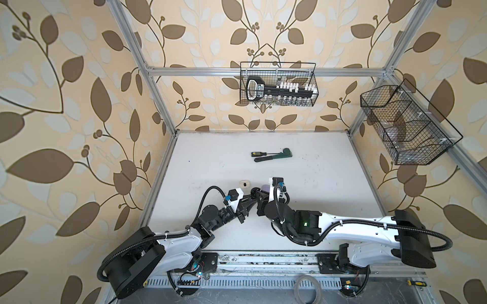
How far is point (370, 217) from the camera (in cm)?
46.7
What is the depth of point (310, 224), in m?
0.531
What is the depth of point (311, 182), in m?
0.993
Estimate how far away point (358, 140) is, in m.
1.220
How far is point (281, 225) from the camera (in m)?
0.531
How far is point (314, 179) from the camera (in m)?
1.001
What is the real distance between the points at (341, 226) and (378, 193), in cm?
67.9
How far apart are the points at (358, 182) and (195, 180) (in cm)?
86.1
